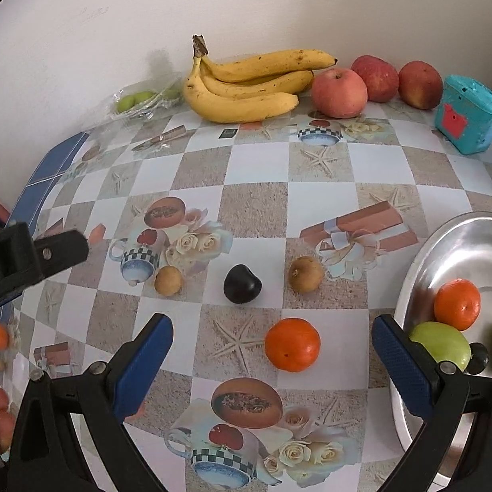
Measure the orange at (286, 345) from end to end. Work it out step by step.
Real size ≈ 3.6 cm
Edge pixels: (264, 345), (321, 345)
Size in pixels = 321 - 264 = 57 px
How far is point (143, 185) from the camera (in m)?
0.270
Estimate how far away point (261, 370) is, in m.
0.162
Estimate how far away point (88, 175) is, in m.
0.310
